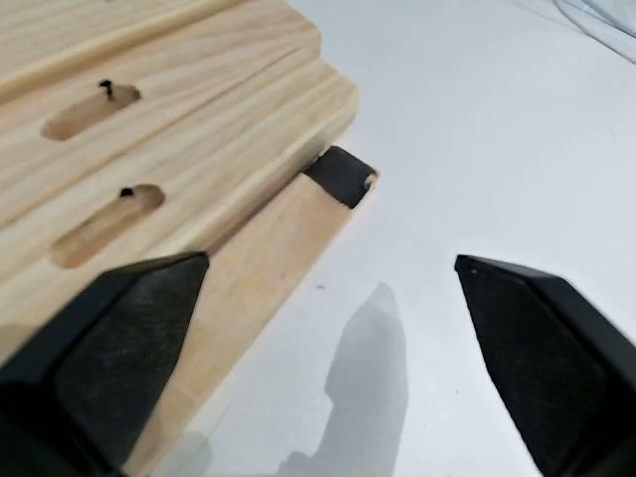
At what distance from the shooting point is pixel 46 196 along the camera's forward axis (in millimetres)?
79

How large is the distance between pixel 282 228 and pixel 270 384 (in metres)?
0.05

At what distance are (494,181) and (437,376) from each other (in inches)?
4.43

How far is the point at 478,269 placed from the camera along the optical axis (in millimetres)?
86

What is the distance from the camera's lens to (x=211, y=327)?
3.66 inches

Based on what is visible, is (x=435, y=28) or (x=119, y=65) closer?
(x=119, y=65)

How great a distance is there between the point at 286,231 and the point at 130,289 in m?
0.06

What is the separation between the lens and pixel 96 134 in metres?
0.09

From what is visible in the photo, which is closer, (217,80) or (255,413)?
(255,413)

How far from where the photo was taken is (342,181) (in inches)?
4.95

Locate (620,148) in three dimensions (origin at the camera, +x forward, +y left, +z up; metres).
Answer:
(0.217, -0.218, 0.077)

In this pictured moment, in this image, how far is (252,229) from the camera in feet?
0.36

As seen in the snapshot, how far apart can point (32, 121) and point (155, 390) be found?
8.6 centimetres

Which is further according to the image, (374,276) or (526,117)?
(526,117)

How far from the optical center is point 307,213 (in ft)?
0.39

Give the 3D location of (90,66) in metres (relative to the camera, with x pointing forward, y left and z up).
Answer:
(0.105, 0.081, 0.066)

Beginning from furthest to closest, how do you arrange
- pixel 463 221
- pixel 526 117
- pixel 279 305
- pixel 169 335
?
pixel 526 117 > pixel 463 221 > pixel 279 305 > pixel 169 335

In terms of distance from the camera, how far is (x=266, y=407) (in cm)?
9.5

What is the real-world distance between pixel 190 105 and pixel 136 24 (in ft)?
0.14

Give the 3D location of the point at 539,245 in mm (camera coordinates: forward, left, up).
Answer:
(151, -108, 4)

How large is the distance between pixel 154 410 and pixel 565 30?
0.46 m

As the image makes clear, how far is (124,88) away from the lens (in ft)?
0.34

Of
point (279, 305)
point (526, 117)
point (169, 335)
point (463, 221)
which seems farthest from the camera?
point (526, 117)
